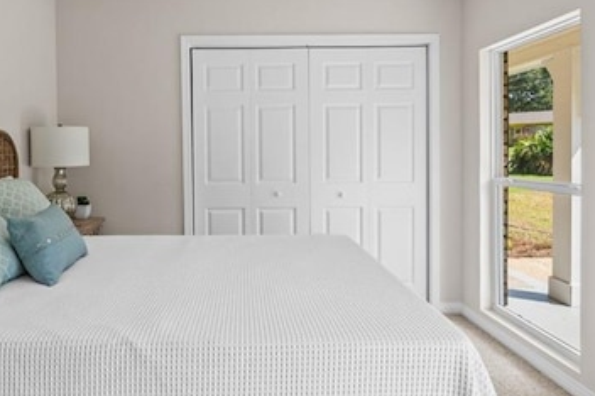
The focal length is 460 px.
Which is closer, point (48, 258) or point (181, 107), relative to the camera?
point (48, 258)

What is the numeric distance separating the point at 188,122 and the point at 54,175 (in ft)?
3.44

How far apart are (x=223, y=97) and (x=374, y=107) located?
1.20 meters

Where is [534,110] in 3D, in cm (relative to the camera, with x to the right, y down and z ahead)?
(148, -58, 308)

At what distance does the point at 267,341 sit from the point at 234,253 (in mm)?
932

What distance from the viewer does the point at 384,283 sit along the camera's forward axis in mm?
1798

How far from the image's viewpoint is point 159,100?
3393 millimetres

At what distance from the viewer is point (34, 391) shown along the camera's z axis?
46.8 inches

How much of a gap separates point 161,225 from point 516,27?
2827mm

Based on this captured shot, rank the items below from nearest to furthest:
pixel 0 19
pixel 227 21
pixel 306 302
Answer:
pixel 306 302 → pixel 0 19 → pixel 227 21

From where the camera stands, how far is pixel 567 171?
282 cm

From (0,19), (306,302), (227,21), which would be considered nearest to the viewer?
(306,302)

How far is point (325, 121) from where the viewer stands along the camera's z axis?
3633 mm

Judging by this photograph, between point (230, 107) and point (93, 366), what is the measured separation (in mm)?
2580

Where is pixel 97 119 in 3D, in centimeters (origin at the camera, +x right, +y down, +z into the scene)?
(-158, -62, 335)

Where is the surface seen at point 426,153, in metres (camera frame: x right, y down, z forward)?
(0.99, -0.38, 3.77)

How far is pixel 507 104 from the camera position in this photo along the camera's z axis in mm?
3402

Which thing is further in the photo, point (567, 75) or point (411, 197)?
point (411, 197)

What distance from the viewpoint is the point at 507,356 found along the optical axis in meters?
3.17

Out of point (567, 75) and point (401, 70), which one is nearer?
point (567, 75)

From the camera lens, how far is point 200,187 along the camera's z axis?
11.7 feet

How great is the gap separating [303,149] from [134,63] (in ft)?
4.90

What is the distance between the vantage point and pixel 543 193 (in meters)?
3.05
